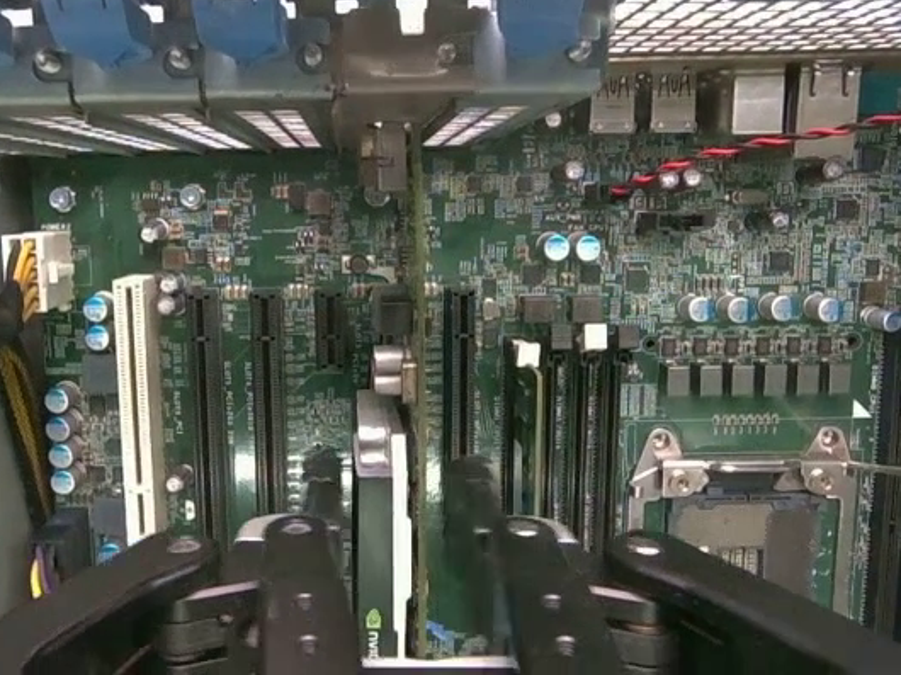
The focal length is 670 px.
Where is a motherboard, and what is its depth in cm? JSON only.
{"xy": [653, 352], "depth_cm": 21.5}
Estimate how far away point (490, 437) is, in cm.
21.8
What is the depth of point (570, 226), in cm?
21.1
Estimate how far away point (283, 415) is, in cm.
21.7
